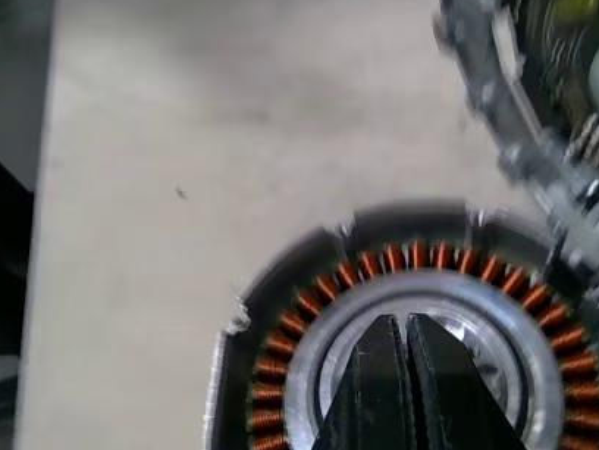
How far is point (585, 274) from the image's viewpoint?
0.379ft

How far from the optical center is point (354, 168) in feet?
0.603

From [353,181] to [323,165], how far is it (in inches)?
0.49

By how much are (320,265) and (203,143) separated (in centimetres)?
8.6

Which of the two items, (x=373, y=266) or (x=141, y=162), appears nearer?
(x=373, y=266)

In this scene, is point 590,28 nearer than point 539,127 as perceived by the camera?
Yes

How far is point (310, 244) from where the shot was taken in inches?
5.40

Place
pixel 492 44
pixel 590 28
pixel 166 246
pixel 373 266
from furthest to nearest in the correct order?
1. pixel 166 246
2. pixel 373 266
3. pixel 492 44
4. pixel 590 28

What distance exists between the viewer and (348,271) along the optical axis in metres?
0.137

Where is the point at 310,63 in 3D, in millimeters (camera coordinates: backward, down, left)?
(-218, -59, -4)

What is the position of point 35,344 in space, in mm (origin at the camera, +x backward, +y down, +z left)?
(-174, 35, 77)

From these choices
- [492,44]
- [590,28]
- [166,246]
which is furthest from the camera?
[166,246]

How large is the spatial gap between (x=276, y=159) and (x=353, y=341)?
3.38 inches

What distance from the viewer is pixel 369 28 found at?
22.1 centimetres

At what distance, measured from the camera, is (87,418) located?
155 mm

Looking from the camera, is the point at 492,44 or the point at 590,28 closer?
the point at 590,28

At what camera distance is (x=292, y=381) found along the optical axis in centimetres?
12.4

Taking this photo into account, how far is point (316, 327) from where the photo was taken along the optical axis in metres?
0.130

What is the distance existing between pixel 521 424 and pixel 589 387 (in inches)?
0.64

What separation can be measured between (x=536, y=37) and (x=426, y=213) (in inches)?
1.97

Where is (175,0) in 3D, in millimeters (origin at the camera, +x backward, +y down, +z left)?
(-267, -100, 55)

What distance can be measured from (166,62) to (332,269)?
14.0cm

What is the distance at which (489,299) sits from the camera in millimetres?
123
